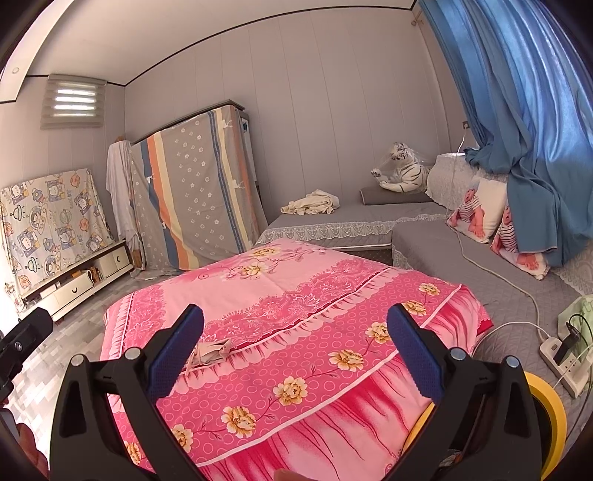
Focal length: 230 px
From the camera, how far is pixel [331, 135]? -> about 2.242 m
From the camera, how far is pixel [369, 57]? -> about 1.853 m
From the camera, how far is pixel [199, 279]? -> about 0.681 m
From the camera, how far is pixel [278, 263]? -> about 0.707 m
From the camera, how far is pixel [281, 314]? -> about 0.453 m
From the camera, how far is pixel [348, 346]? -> about 0.317 m
